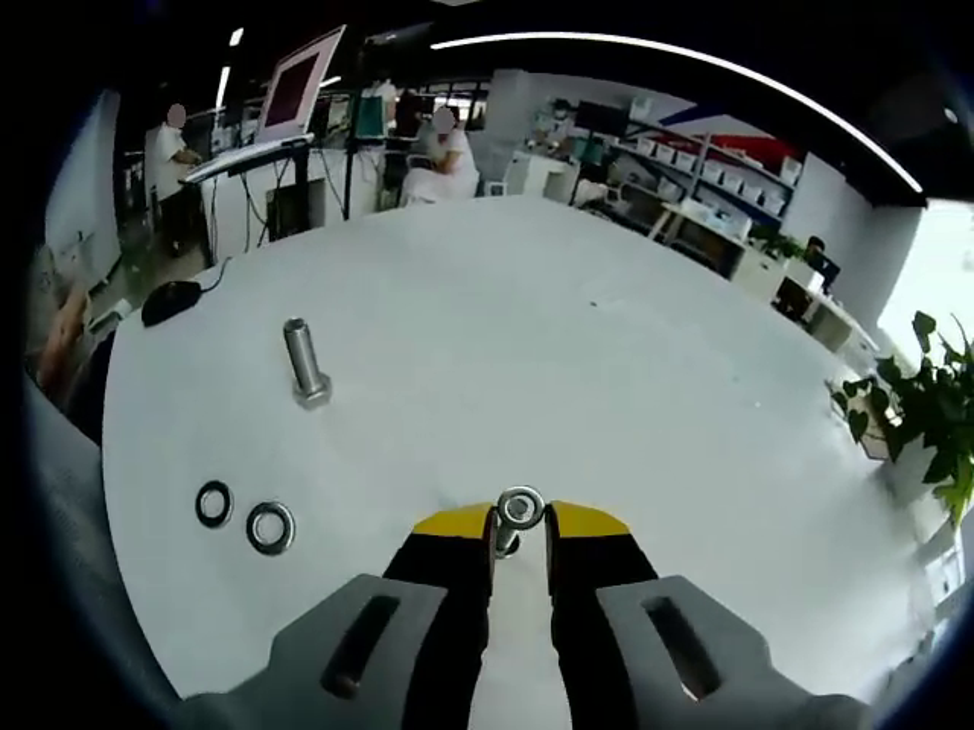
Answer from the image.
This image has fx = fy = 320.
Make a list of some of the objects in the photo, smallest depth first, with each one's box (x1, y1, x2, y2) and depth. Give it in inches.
- metal washer: [245, 502, 295, 557], 5.7 in
- silver metal bolt: [283, 318, 332, 409], 8.1 in
- white cabinet: [730, 248, 785, 304], 77.4 in
- white cabinet: [504, 151, 578, 204], 114.9 in

